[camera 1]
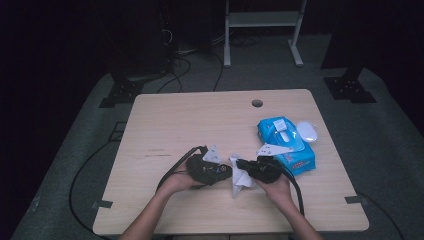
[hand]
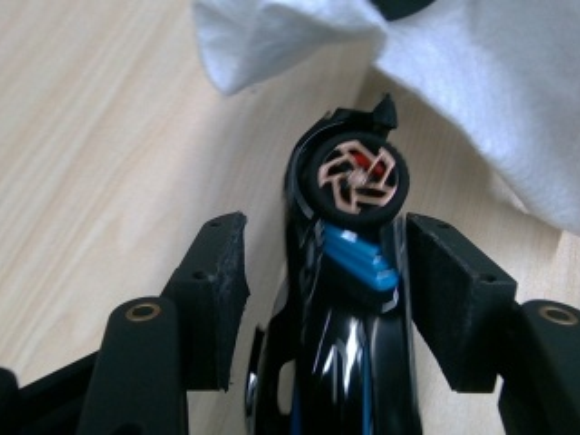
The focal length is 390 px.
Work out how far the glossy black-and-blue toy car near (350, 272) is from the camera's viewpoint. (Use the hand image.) Depth: 6.9 cm.
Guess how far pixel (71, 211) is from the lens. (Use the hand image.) Roughly 16.0 cm from the viewpoint.
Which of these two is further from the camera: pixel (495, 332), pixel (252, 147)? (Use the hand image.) Pixel (252, 147) is farther.
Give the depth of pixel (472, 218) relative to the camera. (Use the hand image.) I'd estimate 14.6 cm.
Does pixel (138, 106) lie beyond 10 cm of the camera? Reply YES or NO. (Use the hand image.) YES
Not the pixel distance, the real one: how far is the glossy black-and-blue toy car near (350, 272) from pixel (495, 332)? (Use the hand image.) Just about 2.7 cm.
